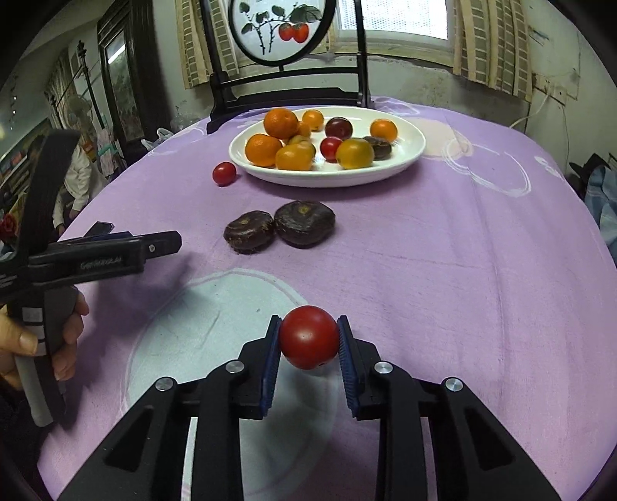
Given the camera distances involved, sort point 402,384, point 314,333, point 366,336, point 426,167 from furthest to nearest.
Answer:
point 426,167, point 366,336, point 314,333, point 402,384

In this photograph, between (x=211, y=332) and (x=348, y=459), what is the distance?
117 millimetres

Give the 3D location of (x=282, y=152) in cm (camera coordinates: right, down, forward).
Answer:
(-2.9, -11.5, 22.8)

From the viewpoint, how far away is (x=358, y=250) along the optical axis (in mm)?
181

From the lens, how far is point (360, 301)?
15.2 cm

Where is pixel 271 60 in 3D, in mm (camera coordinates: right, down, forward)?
(-82, -427, 362)

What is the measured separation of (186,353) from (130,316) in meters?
0.077

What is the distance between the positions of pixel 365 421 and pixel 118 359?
0.186m

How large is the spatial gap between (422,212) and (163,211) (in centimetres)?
29.5

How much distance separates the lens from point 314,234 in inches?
6.95

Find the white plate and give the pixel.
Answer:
(409, 154)

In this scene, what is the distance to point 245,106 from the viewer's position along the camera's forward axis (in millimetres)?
461

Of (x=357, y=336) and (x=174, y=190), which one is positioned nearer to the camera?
(x=357, y=336)

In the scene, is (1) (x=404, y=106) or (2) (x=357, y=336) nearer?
(2) (x=357, y=336)

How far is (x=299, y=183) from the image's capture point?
21.4cm

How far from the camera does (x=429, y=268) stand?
0.162 m

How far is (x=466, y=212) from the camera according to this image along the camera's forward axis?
0.634 feet

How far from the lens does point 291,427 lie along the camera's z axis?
106mm
